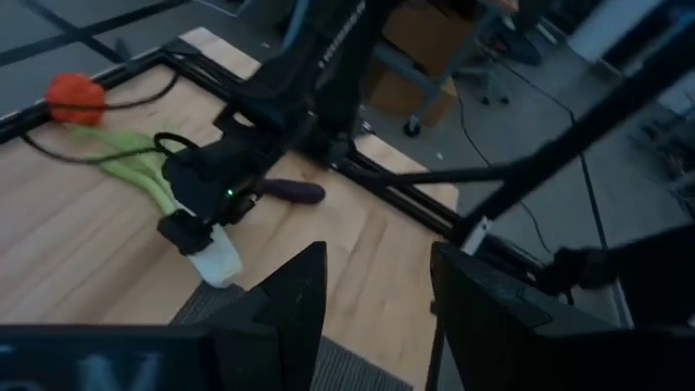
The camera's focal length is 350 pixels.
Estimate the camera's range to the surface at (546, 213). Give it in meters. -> roughly 2.77 m
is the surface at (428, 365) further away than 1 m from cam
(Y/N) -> N
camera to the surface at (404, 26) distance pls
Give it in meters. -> roughly 2.23 m
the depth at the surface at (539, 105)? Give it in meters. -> roughly 4.15 m
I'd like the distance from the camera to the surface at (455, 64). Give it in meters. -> roughly 2.20 m
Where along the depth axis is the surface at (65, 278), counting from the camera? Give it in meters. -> roughly 0.43 m
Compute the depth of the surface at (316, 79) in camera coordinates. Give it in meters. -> roughly 0.40 m
